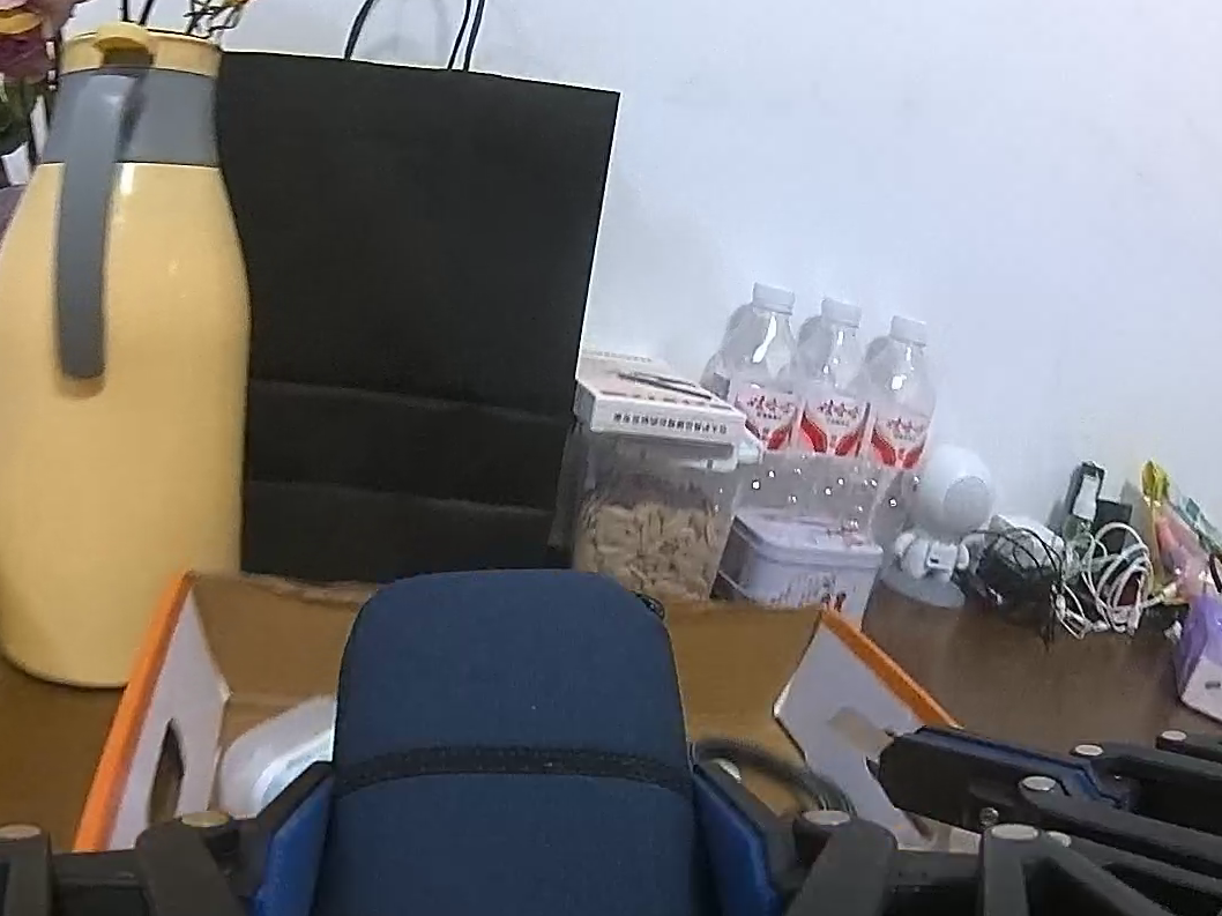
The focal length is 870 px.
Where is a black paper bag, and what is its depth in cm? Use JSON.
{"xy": [409, 314], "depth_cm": 49.0}
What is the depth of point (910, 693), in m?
0.363
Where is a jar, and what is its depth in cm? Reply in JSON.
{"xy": [657, 522], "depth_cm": 54.3}
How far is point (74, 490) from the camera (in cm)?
34.8
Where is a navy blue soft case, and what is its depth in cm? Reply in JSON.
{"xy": [513, 776], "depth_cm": 12.9}
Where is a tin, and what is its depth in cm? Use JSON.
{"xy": [802, 563], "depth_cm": 56.5}
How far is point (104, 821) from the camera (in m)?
0.215
